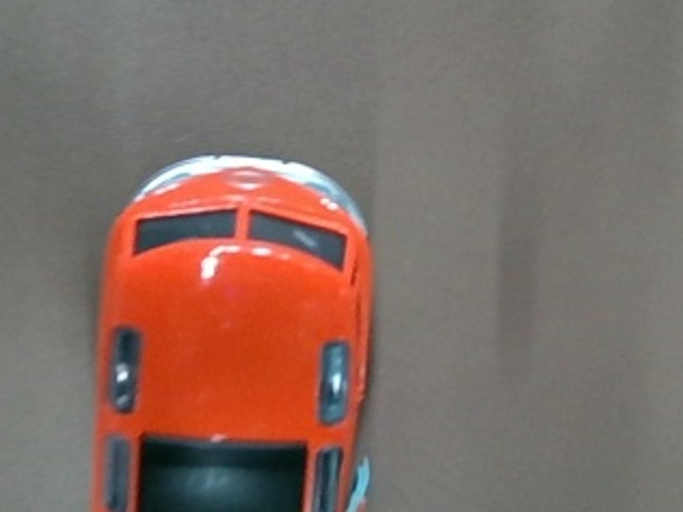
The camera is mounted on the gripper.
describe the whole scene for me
A glossy orange-red toy vehicle with dark windows and a silver front edge is seen from above on a plain brownish surface. It's in the left half and runs off the bottom of the frame, with a bit of something light blue beside it near the bottom. The right side is empty apart from a faint darker smudge.
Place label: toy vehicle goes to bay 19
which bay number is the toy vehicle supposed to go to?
bay 19
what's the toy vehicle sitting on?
a plain brown-grey surface
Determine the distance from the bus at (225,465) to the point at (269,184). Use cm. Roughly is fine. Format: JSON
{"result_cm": 5}
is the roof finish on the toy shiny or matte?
shiny, with bright glare spots
